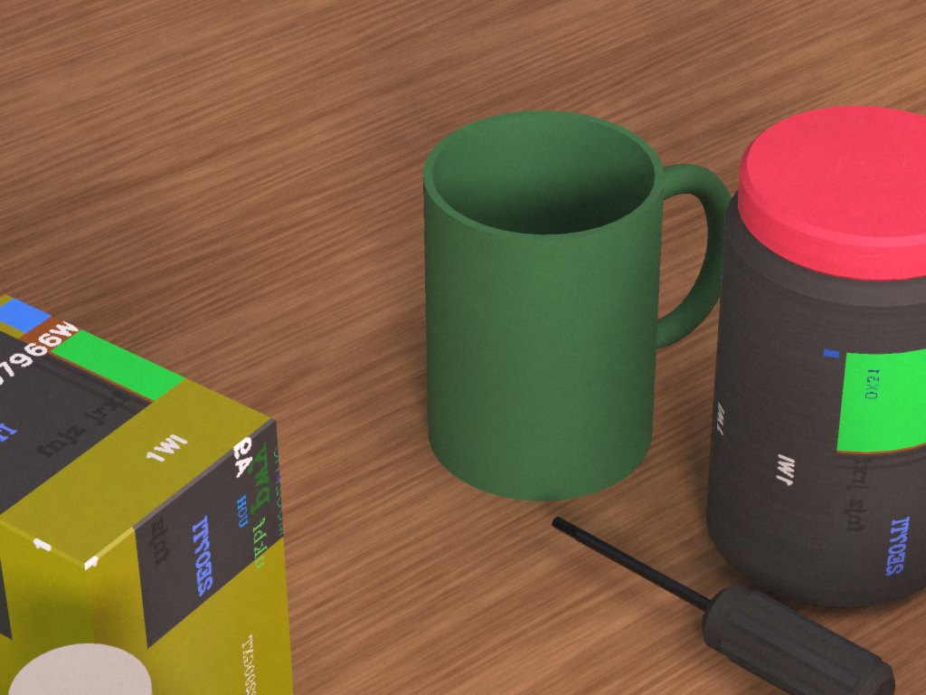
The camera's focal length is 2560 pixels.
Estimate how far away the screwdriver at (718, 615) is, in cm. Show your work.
True span ≈ 2.0 cm
Edges: (704, 642), (735, 584)
Apparent span = √((735 - 704)² + (642 - 584)²) = 66 px
Depth = focal length · true span / apparent span = 2560 · 2.0 / 66 = 77.6 cm
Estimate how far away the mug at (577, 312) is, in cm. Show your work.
True span ≈ 12.7 cm
Edges: (577, 113), (577, 497)
Apparent span = 497 - 113 = 384 px
Depth = focal length · true span / apparent span = 2560 · 12.7 / 384 = 84.7 cm
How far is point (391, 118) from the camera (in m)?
1.046
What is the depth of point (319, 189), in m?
1.003
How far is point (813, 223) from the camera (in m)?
0.727
